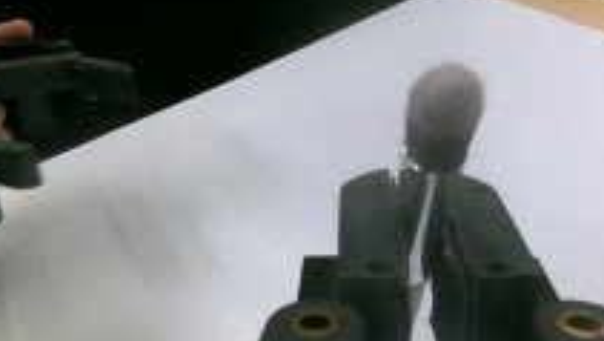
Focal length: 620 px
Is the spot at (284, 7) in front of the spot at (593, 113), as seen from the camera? no
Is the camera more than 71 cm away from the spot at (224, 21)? yes
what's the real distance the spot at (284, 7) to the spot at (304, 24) 5.0 cm
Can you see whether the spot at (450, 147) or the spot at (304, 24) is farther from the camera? the spot at (304, 24)
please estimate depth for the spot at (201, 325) 35.3 cm
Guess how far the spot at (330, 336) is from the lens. 6.8 cm
